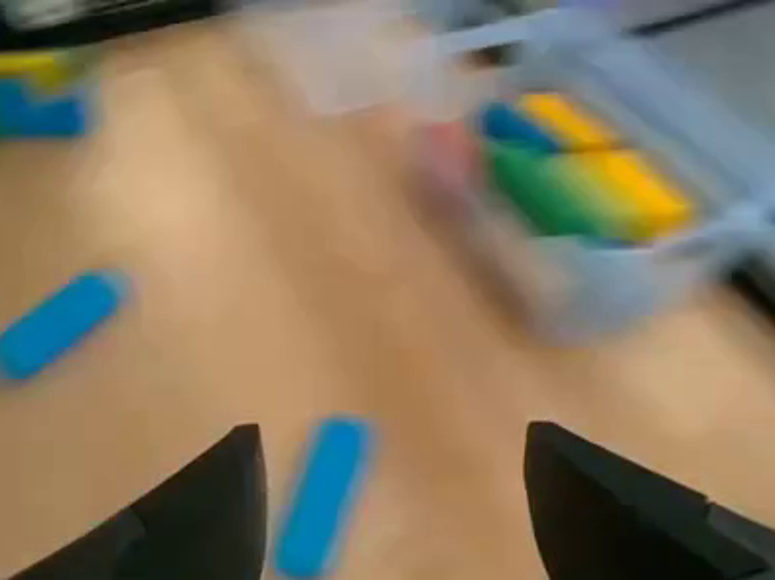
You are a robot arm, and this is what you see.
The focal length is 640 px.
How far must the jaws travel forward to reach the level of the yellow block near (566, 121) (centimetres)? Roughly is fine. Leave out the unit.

35

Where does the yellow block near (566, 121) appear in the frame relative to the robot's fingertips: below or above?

above

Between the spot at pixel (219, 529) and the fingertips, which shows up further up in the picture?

the fingertips

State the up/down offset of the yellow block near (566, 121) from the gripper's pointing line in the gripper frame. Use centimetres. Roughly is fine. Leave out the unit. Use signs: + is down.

-5

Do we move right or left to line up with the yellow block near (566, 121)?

right

